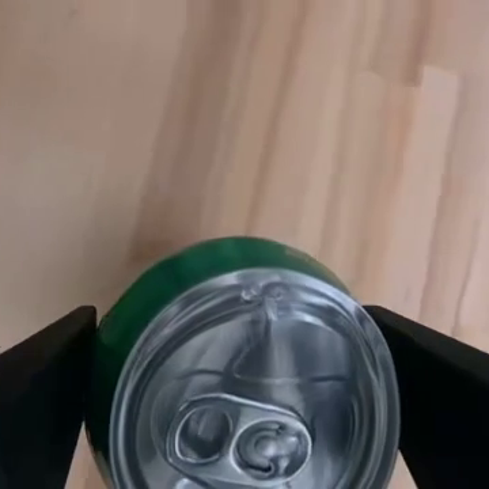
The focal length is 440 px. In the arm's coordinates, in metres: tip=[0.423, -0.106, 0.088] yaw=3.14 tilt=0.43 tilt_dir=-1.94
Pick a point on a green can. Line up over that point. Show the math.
Green can: pixel (243, 400)
Going straight down, the gripper lands at: (236, 321)
Gap right in the image ≈ -0.007 m
Gap up in the image ≈ -0.009 m
Image right, in the arm's axes = (cos(yaw), sin(yaw)) = (cos(3.14), sin(3.14)) = (-1.000, 0.002)
Image up, in the arm's axes = (-sin(yaw), cos(yaw)) = (-0.002, -1.000)
Move = gap right × image right + gap up × image up = -0.007 × (-1.000, 0.002) + (-0.009) × (-0.002, -1.000) = (0.007, 0.009) m
Target = tip + move = (0.423, -0.106) + (0.007, 0.009) = (0.430, -0.097) m
Length of the move = √(0.007² + 0.009²) = 0.011 m
Already lined up (within 0.02 m)? 0.011 < 0.02, so yes
